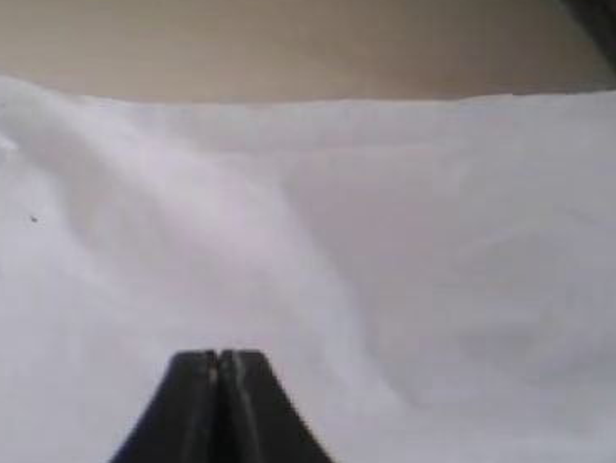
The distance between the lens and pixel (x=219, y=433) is 9.6 centimeters.
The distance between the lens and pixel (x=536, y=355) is 33.7 centimeters.
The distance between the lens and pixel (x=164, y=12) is 42.6 centimeters.
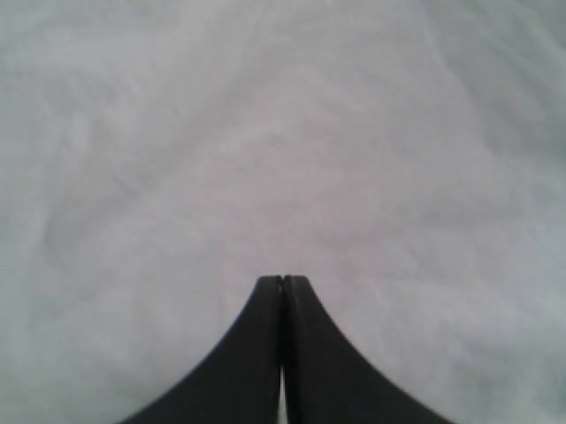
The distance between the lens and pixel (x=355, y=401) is 6.4 centimeters.
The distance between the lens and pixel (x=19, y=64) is 17.8 centimeters.
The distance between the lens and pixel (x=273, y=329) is 8.8 centimeters.
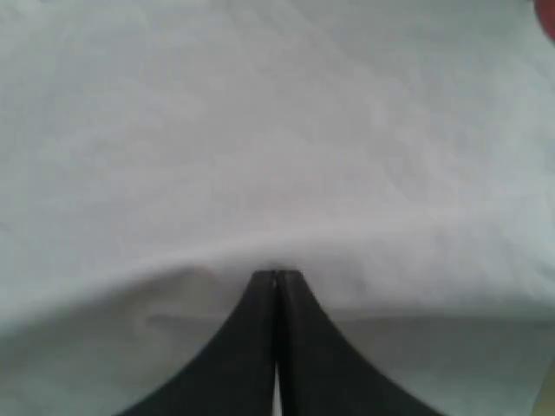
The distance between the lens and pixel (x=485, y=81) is 17.8 centimeters.
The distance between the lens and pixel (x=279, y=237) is 16.0 centimeters.
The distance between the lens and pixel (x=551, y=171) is 17.2 centimeters.
